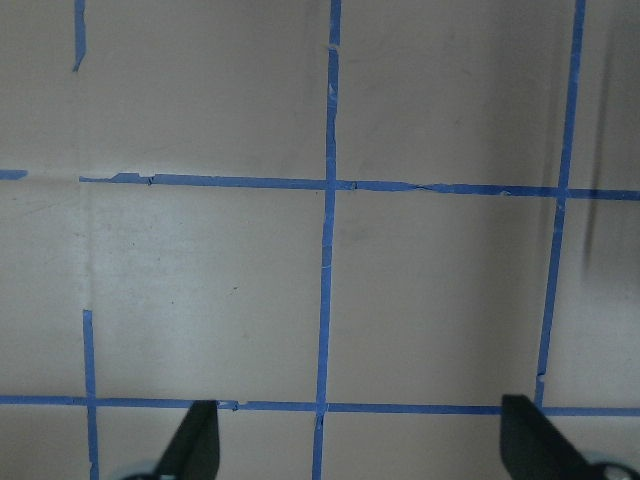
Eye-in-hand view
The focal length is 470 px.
1. Estimate the real-world distance between the spot at pixel (98, 374) and the spot at pixel (26, 19). (Unit: m) Answer in a sentence.
I get 0.360 m.
2. depth from camera for the spot at pixel (231, 349)
(Unit: m) Answer in a sentence.
I'd say 0.493 m.
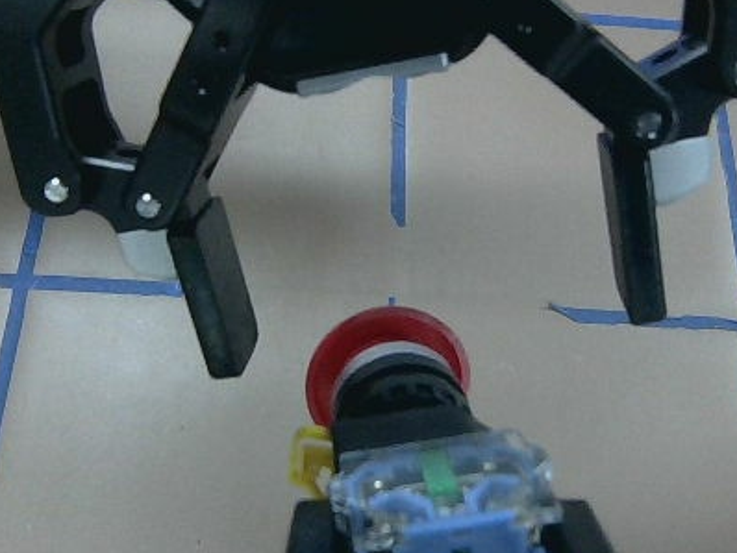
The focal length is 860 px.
3. Estimate the real-world distance between the spot at pixel (402, 24) and the spot at pixel (13, 265). (Unit: m) Answer in a sentence.
I get 0.466 m.
4. depth from camera for the spot at pixel (212, 363)
(Unit: m) Answer in a sentence.
I'd say 0.198 m.
